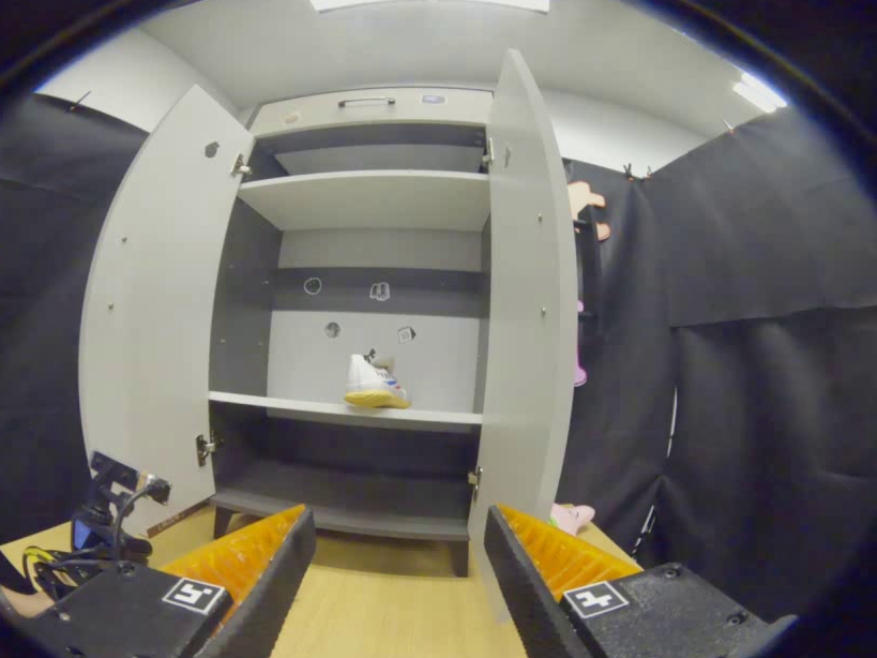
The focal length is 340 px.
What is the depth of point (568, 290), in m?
0.230
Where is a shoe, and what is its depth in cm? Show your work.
Position in the image: (376, 390)
Opposite edges: (348, 379), (399, 386)
Size in pixels = sqrt((399 - 348)^2 + (386 - 379)^2) = 51 px
True size: about 7.8 cm
Depth = focal length * true size / size in pixels = 340 * 7.8 / 51 = 52.0 cm
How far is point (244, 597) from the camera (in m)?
0.074
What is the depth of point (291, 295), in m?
0.778
